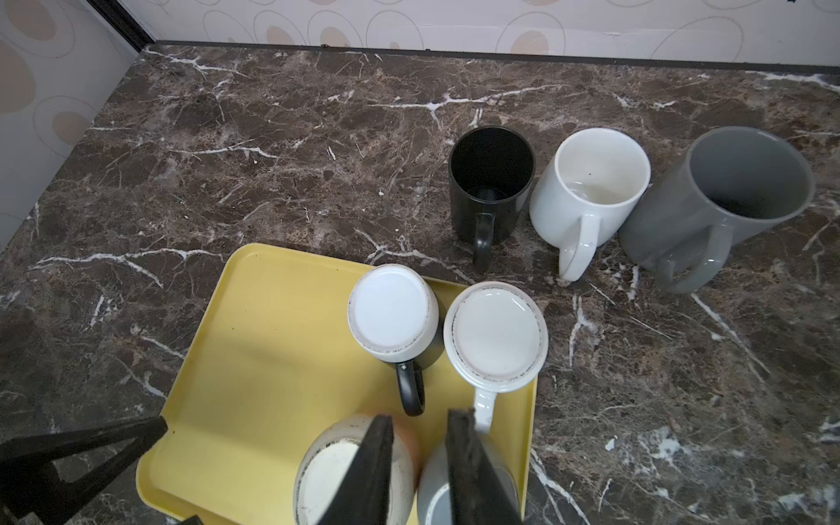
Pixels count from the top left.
If I exchange the positions of the white mug at (596, 150) and the grey mug at (739, 183), which way does the white mug at (596, 150) travel in this photo, left or right?
right
Is the yellow tray at (278, 374) closer to the right or left edge of the photo?
left
To get the white mug at (596, 150) more centred, should the arm rotate the camera a bit left?
no
